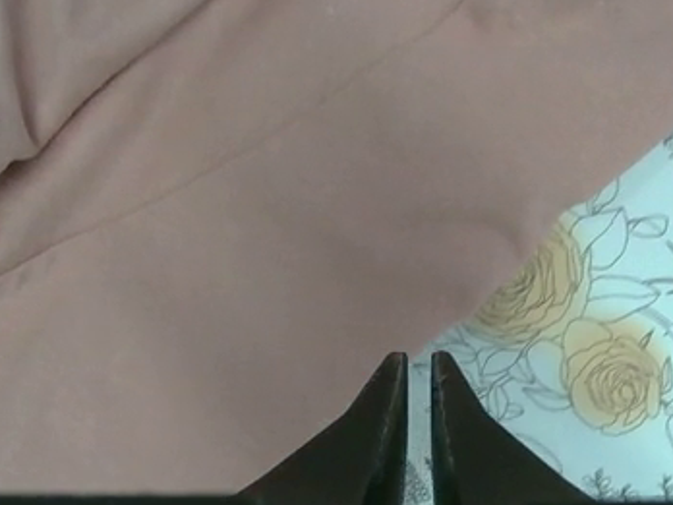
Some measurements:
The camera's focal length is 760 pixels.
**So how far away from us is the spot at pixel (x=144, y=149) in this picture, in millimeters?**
212 millimeters

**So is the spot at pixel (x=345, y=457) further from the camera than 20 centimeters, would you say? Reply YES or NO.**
NO

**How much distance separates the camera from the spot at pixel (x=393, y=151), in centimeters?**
20.5 centimeters

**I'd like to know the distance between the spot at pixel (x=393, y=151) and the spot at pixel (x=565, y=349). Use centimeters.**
7.1 centimeters

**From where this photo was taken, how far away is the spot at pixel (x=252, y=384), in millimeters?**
209 millimeters

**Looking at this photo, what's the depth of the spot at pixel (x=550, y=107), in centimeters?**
19.9 centimeters

